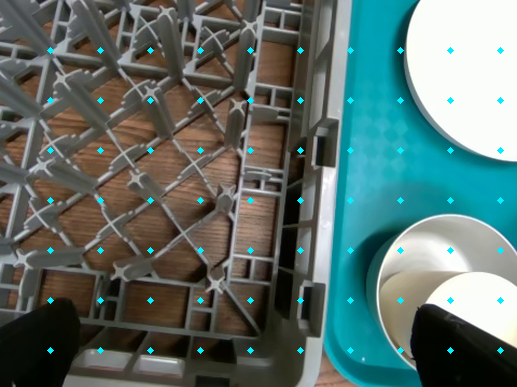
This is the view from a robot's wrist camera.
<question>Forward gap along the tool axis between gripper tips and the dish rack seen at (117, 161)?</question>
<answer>0.182m</answer>
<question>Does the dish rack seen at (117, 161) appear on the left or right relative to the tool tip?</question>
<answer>Left</answer>
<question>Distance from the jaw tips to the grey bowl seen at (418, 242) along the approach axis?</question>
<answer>0.173m</answer>
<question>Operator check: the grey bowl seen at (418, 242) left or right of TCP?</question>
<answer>Right</answer>
